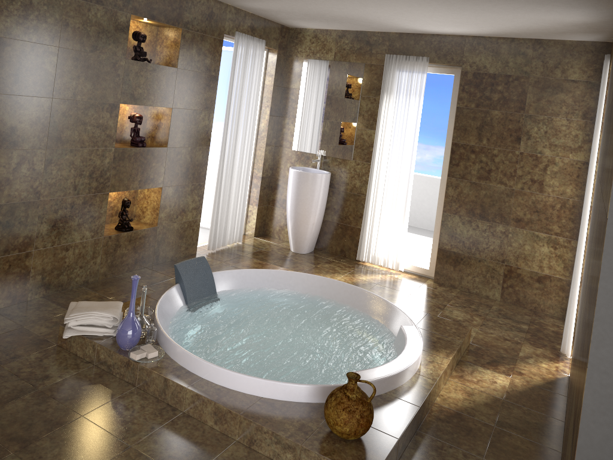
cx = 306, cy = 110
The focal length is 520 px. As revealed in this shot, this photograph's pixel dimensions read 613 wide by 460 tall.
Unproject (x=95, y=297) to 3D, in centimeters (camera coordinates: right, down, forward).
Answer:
(-155, 137, 380)

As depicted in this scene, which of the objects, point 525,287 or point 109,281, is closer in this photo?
point 109,281

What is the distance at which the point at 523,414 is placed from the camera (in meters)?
2.97

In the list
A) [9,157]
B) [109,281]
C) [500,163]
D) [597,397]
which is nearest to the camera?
[597,397]

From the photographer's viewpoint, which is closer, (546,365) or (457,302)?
(546,365)

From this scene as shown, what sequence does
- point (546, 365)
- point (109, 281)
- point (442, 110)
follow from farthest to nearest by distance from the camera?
point (442, 110) > point (109, 281) > point (546, 365)

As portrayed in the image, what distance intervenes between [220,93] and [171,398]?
3.98 meters

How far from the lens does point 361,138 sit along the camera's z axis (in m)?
5.66

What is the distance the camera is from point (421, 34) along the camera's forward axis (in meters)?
5.39

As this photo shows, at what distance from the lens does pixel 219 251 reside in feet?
17.4

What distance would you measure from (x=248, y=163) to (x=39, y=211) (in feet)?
7.84

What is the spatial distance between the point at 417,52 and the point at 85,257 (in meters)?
3.64

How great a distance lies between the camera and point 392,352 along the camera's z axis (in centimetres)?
337

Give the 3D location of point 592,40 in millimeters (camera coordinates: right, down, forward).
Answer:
(2546, -626, 4598)

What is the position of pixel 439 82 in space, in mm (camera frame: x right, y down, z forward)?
(5181, -1111, 20126)

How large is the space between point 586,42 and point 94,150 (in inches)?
169

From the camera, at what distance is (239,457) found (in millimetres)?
2320

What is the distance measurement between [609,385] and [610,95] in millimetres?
1670

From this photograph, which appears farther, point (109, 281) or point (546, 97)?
point (546, 97)

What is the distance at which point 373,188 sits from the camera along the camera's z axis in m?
5.55

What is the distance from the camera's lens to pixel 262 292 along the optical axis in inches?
161

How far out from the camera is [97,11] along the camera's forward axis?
383cm

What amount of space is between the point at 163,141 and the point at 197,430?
263 cm
